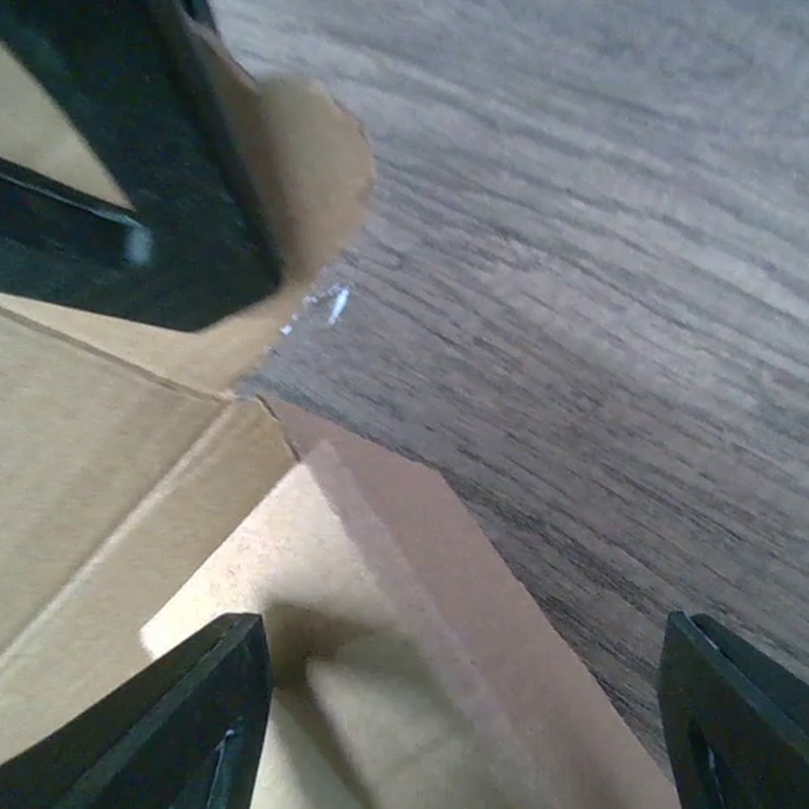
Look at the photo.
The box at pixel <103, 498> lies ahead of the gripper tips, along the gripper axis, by 0.017 meters.
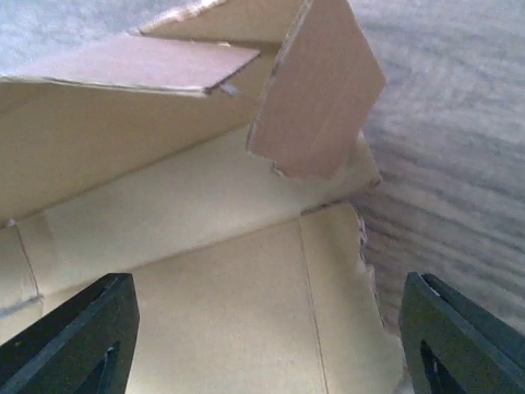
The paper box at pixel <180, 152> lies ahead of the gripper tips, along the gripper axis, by 0.121 meters.
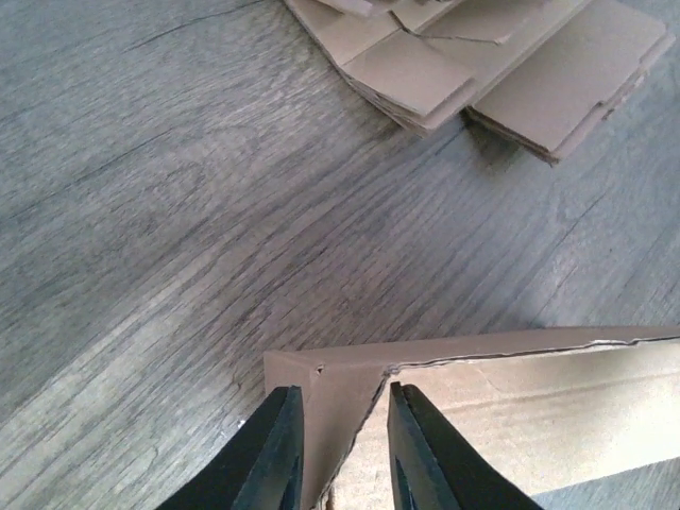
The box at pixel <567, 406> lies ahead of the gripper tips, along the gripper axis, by 0.043 meters.
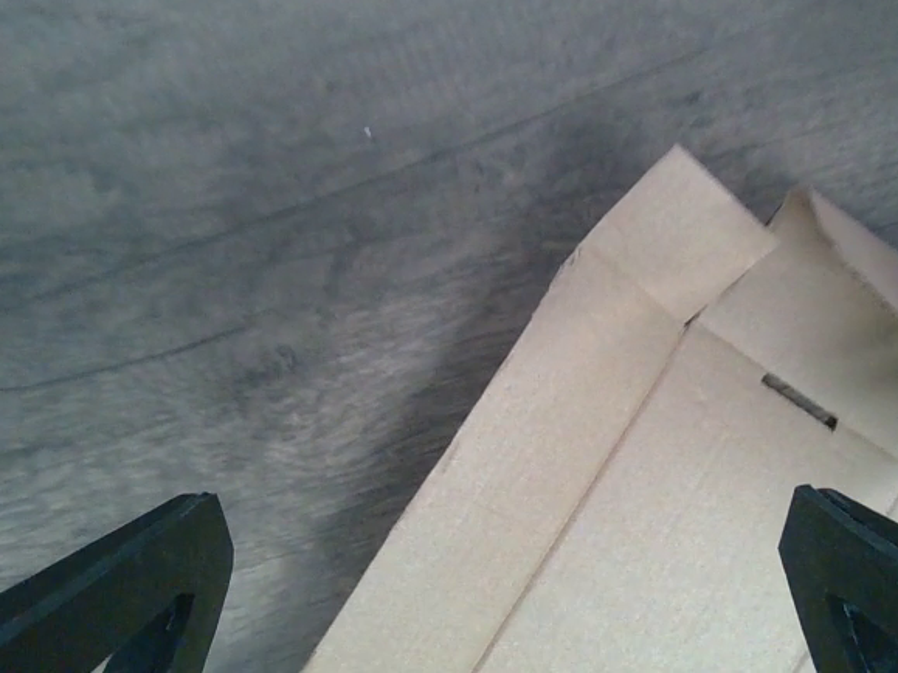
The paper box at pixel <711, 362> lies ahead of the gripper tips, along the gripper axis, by 0.106 meters.
